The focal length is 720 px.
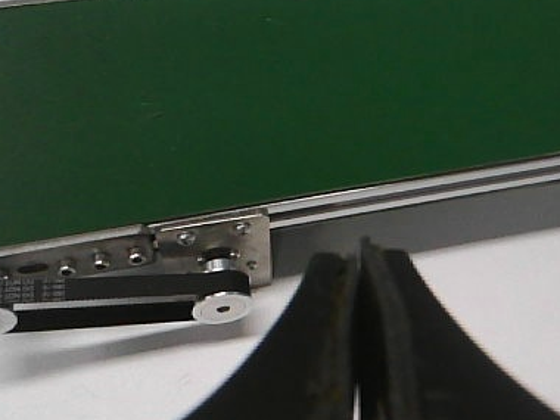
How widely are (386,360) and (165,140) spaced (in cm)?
27.0

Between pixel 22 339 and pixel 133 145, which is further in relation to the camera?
pixel 22 339

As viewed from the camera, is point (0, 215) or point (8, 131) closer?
point (0, 215)

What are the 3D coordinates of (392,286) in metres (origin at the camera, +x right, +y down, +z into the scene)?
(0.017, 0.011, 0.107)

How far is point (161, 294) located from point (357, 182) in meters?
0.098

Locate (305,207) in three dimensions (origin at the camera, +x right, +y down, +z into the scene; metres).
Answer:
(0.012, -0.001, 0.329)

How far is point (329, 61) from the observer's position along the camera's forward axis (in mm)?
370

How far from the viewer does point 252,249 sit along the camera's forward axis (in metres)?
0.348

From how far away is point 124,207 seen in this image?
1.078ft

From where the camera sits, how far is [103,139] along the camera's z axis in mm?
349

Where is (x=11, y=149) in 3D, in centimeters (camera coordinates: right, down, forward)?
(-12.3, -2.9, 34.8)

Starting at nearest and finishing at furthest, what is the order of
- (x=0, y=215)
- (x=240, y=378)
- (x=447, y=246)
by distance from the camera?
(x=240, y=378), (x=0, y=215), (x=447, y=246)

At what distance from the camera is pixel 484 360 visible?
0.085 meters

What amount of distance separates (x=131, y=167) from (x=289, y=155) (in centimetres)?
7.2

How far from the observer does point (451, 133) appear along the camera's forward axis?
0.341m

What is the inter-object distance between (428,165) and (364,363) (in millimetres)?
230

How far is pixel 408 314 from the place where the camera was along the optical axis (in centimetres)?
9.8

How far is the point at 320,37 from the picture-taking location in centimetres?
37.9

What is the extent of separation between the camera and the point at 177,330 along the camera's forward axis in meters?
0.372

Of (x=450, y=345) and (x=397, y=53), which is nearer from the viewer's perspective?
(x=450, y=345)

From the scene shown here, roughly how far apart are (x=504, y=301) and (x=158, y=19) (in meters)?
0.236

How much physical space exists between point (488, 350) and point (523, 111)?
0.119 metres

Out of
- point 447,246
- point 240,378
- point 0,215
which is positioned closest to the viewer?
point 240,378
